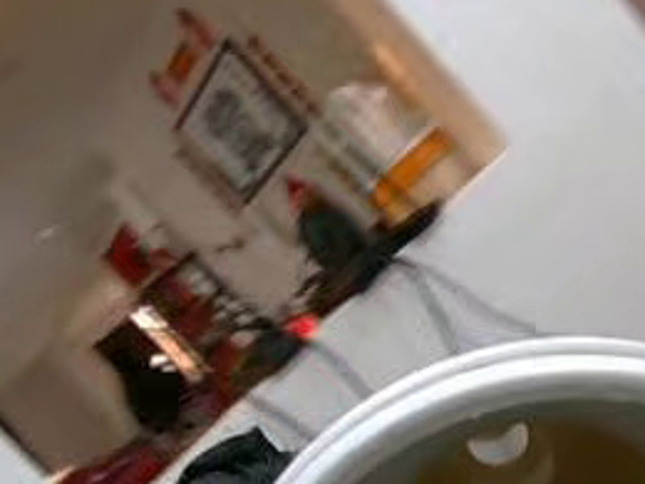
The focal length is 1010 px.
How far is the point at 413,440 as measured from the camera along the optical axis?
0.202ft

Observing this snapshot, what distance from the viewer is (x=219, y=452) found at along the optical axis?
9.0 centimetres

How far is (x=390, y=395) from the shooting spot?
6.2 cm

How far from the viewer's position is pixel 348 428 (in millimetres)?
62

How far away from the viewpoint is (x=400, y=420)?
0.060m

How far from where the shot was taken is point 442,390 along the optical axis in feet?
0.198
